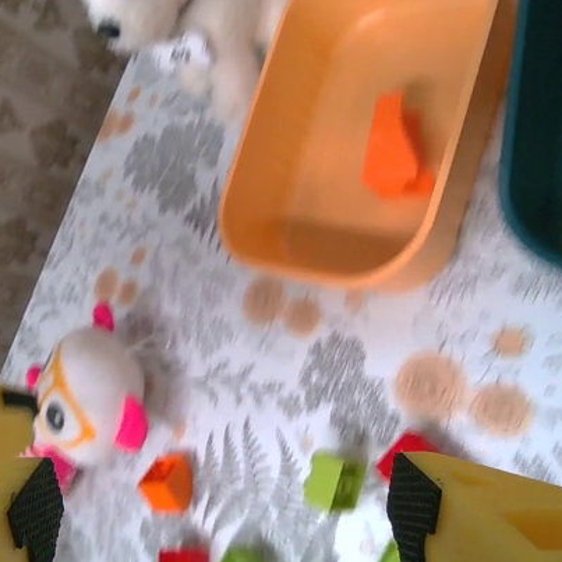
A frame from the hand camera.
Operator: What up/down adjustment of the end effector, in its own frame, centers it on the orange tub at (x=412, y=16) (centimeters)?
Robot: Move the gripper 7.5cm up.
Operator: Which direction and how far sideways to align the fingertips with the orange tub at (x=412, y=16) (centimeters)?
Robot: Just about 14.7cm right.
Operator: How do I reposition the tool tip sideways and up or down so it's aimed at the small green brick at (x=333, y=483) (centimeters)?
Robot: Shift 6.8cm right and 17.5cm down.
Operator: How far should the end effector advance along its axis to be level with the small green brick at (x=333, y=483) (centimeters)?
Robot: 16.6cm forward.
